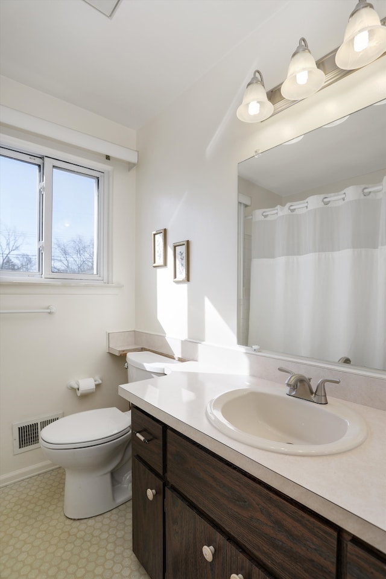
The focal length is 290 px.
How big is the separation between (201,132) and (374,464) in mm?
1752

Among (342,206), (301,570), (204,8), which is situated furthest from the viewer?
(204,8)

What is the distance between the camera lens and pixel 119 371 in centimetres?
231

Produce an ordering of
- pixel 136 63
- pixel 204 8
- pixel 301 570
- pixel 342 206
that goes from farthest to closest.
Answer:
pixel 136 63
pixel 204 8
pixel 342 206
pixel 301 570

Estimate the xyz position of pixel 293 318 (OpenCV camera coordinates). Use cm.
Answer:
(43, 12, 127)

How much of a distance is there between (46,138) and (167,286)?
1.27m

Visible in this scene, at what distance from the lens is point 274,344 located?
1334mm

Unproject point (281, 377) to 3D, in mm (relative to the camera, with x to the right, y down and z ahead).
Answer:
(382, 379, 1273)

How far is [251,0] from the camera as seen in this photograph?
51.1 inches

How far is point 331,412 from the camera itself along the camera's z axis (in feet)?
3.02

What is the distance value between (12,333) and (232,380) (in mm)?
1417

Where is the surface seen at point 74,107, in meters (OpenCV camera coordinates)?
(-0.83, -1.27, 2.06)

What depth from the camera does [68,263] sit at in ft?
6.97

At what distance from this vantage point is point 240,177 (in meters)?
1.50

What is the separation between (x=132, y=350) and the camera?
2.17 meters

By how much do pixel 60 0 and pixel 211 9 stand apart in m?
0.68

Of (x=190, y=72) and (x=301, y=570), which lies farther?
(x=190, y=72)

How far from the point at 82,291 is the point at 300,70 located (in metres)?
1.77

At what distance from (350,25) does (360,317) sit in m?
0.94

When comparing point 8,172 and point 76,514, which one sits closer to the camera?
point 76,514

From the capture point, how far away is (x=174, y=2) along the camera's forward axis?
4.35 feet

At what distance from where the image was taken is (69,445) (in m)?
1.45

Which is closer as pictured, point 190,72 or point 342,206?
point 342,206
